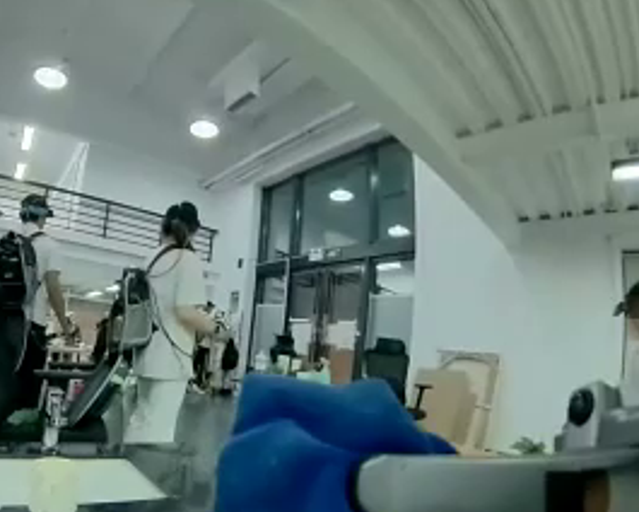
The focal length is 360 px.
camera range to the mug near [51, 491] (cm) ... 37.9
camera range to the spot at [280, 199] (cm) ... 775.3
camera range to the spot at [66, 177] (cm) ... 603.1
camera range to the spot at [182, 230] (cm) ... 177.7
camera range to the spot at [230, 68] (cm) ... 567.5
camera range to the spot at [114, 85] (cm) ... 543.9
